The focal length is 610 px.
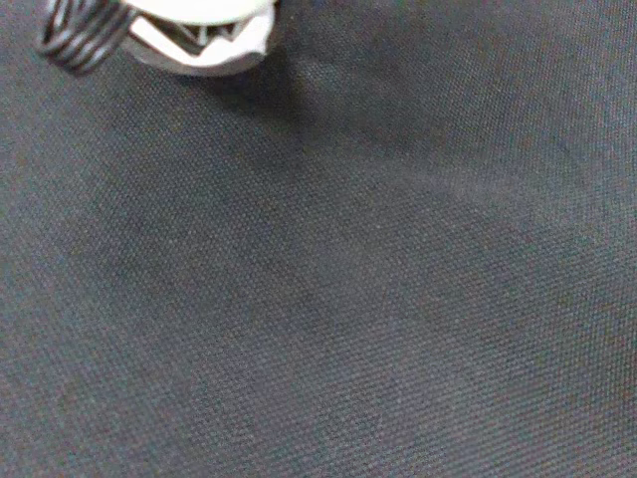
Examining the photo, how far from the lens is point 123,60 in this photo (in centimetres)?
12.0

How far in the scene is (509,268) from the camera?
10.8cm

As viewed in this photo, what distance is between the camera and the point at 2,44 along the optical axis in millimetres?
119
